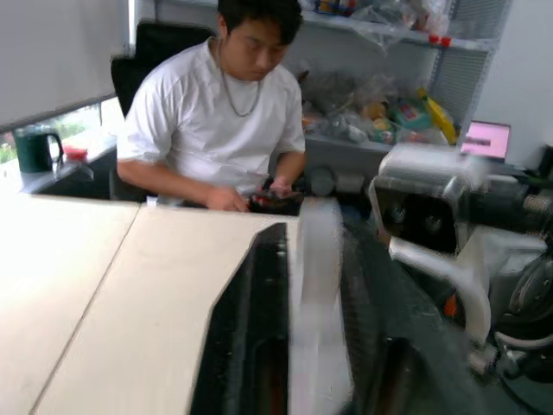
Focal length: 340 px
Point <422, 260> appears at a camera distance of 16.4 cm.
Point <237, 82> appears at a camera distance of 89.2 cm.
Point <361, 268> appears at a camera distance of 7.5 cm.
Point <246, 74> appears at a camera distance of 85.3 cm.
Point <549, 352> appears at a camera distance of 27.2 cm.
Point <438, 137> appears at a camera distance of 149.7 cm.
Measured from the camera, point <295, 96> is 104.4 cm away.
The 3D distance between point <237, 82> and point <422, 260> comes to 82.9 cm.
